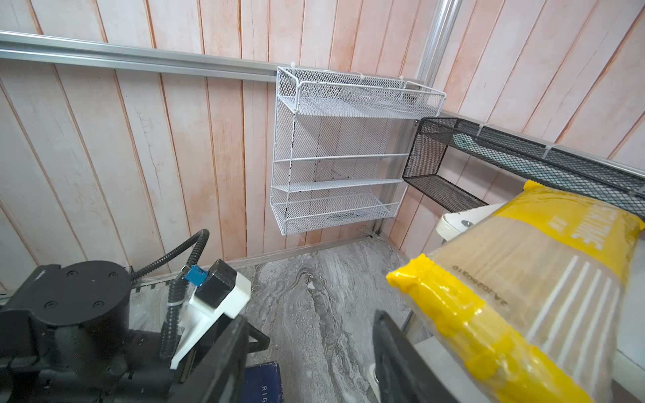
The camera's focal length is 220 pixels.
<question>If the glossy yellow bag located at x=518, y=290 stays put, does the spaghetti box located at x=263, y=381 need a nudge closer to the camera or farther from the camera to meet it?</question>
<answer>closer</answer>
<question>Which direction, right or left, would a robot push the glossy yellow bag located at x=518, y=290 to get it to the spaghetti box located at x=263, y=381?</question>
<answer>left</answer>
<question>If the robot picked up the glossy yellow bag located at x=518, y=290, which way would it have to carry it in the image to reach the spaghetti box located at x=263, y=381, down or up?</question>
<answer>down</answer>
